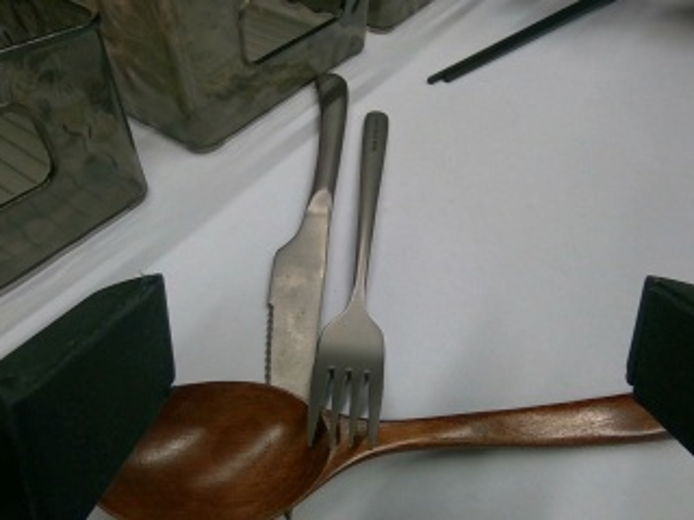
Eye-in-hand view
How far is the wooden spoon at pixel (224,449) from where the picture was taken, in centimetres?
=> 13.0 cm.
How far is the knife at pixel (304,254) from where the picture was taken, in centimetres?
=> 19.3 cm.
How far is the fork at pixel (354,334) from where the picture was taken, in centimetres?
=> 16.9 cm.
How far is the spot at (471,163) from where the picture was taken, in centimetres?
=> 24.0 cm.
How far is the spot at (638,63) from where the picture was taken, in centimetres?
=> 32.2 cm.
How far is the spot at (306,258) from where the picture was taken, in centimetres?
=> 19.1 cm.
